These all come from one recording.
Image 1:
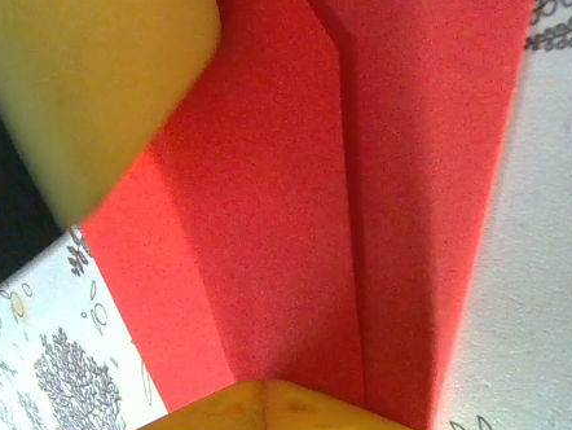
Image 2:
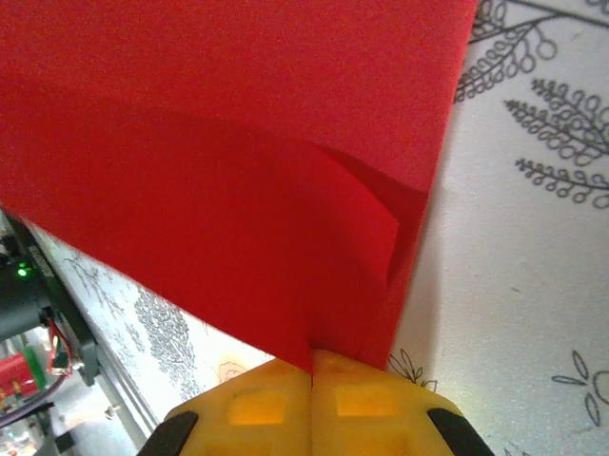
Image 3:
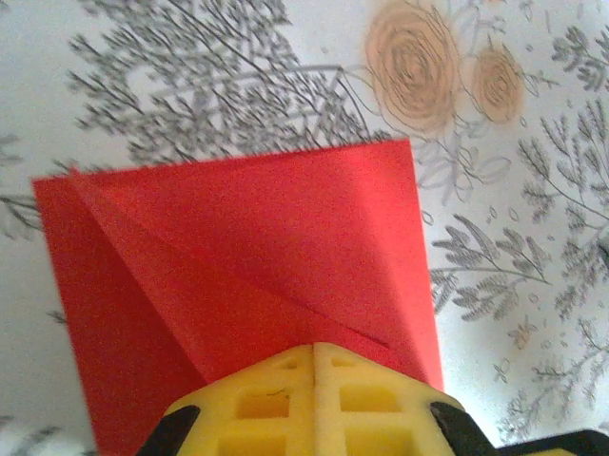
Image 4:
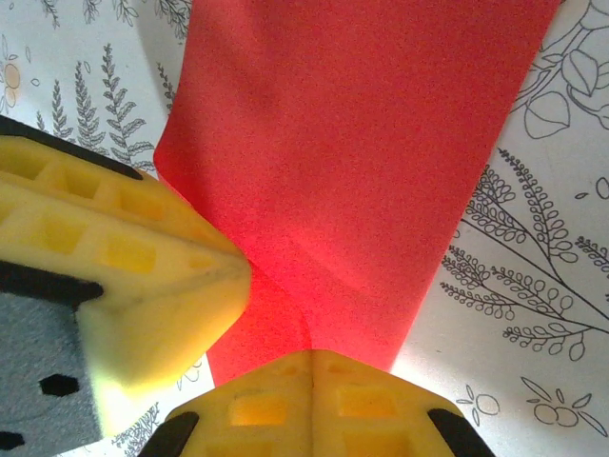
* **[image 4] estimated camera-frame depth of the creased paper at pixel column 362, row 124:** 4 in
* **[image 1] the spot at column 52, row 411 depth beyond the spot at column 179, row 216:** 3 in
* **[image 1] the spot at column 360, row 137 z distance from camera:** 3 in
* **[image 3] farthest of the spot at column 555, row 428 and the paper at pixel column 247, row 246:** the spot at column 555, row 428
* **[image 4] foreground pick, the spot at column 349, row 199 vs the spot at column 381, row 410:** the spot at column 381, row 410
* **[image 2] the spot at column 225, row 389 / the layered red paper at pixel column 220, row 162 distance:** 2 in
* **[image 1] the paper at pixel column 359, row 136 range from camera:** 3 in
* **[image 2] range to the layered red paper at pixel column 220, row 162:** 3 in
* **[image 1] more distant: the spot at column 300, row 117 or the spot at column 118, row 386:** the spot at column 118, row 386
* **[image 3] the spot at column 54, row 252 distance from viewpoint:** 3 in
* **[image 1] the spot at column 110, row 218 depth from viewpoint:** 4 in
